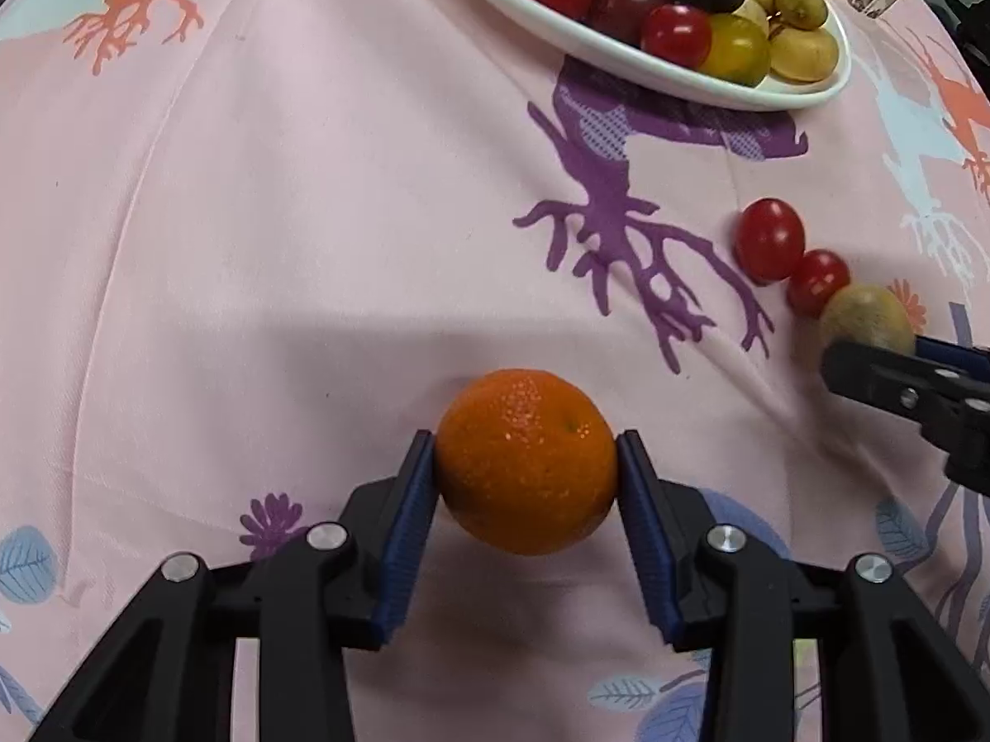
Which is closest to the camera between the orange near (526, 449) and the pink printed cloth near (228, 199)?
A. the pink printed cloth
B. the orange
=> B
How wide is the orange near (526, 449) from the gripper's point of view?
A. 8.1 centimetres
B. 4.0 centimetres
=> B
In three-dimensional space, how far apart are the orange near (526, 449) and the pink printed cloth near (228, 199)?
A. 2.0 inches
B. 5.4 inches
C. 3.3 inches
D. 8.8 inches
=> B
